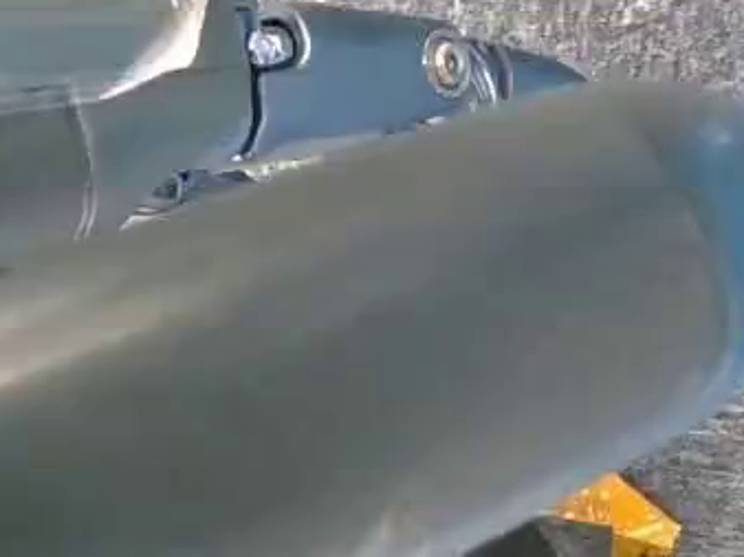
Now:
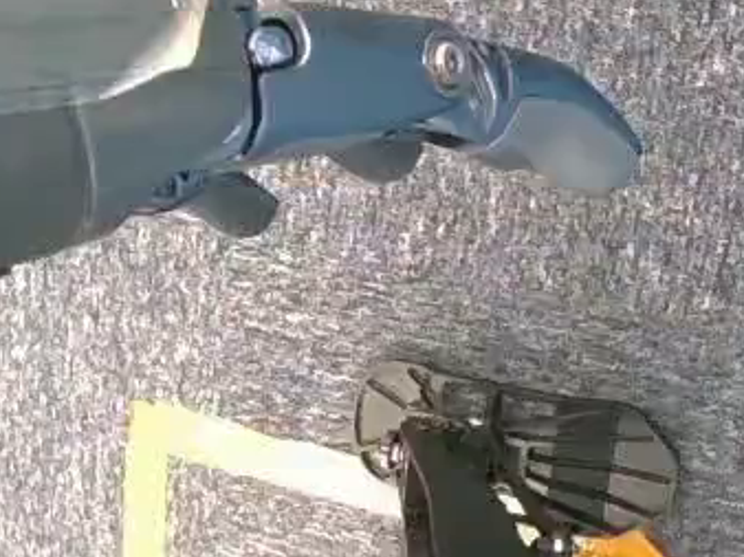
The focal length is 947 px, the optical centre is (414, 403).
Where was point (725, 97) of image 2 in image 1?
[652, 33]
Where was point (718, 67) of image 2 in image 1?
[643, 3]
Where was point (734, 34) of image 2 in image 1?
out of view
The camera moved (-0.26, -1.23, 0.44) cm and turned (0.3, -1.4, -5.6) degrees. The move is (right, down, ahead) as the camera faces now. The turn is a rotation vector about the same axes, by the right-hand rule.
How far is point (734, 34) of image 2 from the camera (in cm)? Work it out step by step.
Match in image 1: out of view, so can't triangulate
Estimated depth ≈ 26.4 cm
